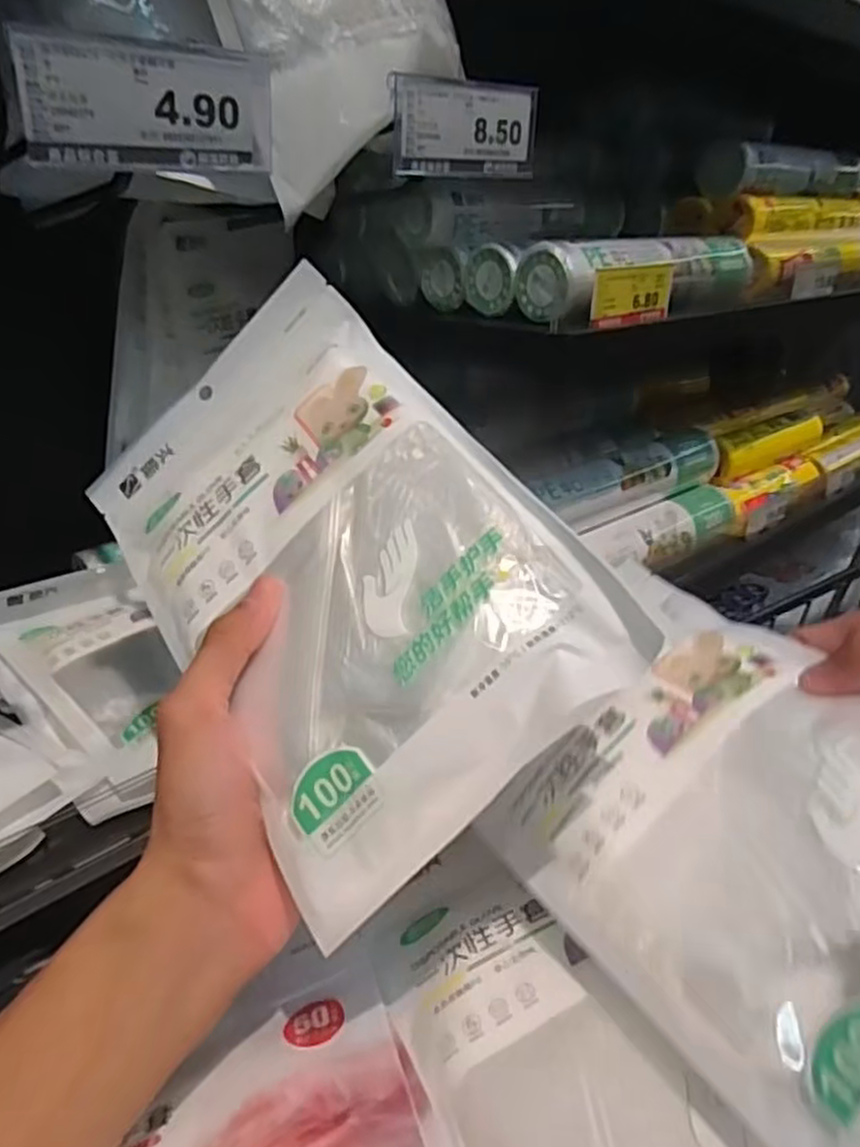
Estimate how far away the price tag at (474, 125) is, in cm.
39.3
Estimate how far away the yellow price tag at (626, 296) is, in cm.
53.9
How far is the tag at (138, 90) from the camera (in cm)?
29.2
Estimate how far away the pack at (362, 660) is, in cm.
31.4
